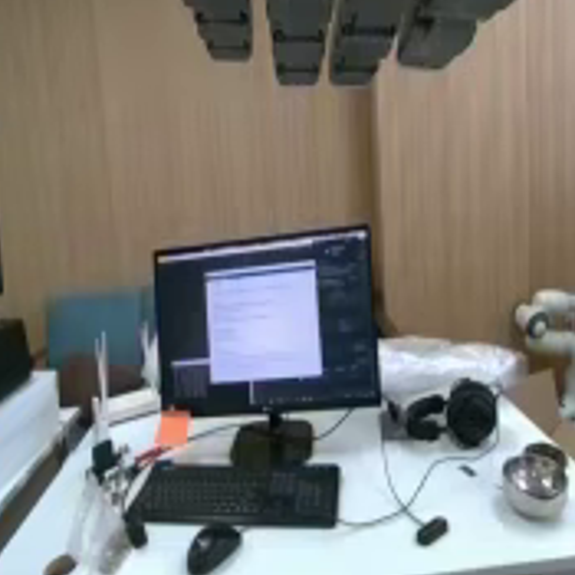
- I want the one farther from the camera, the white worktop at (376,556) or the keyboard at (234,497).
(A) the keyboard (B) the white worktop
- (A)
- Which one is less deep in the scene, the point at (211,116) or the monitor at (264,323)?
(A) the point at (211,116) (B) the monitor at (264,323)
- (B)
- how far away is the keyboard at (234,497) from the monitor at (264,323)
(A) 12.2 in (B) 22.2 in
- (A)
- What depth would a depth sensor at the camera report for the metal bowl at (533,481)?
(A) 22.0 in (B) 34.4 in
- (B)
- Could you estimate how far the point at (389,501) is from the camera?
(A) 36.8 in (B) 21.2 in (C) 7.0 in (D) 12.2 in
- (A)
